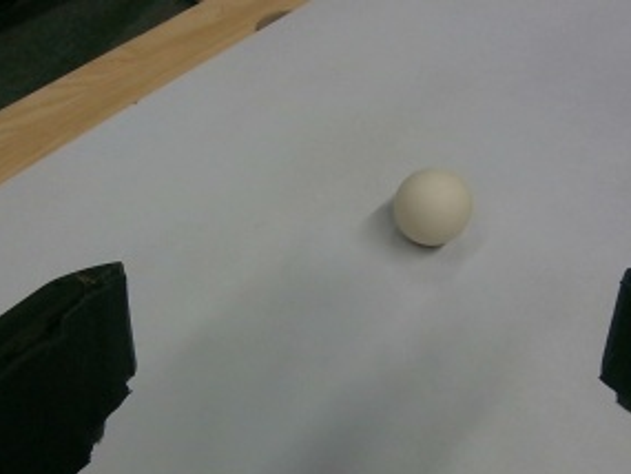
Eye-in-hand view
Q1. Jaw opening for the ball @ (430, 207)? [mm]
A1. 40

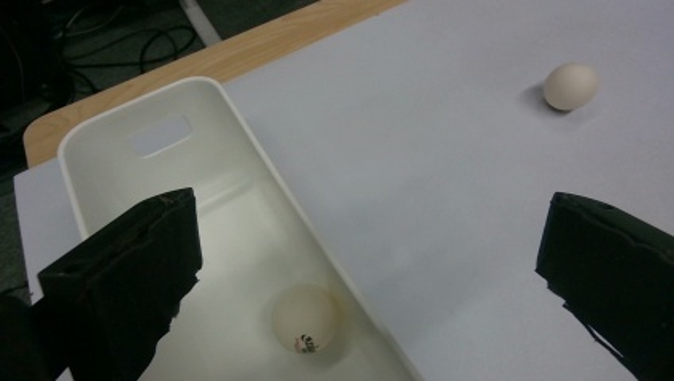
Q2. Jaw opening for the ping-pong ball @ (307, 318)? [mm]
A2. 46

